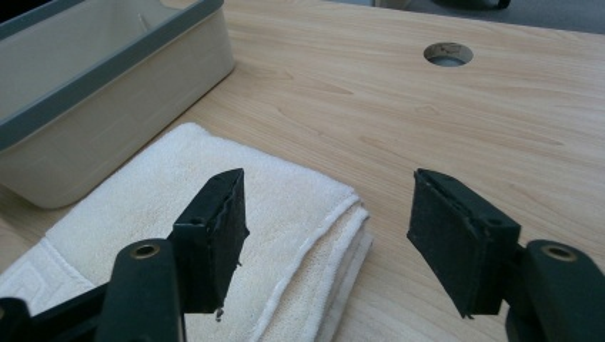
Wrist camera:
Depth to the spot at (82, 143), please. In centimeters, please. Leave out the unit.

24.2

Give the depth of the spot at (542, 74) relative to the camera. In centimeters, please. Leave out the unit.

28.9

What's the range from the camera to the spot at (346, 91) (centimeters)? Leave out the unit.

31.1

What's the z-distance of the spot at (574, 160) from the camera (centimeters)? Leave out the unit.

22.4

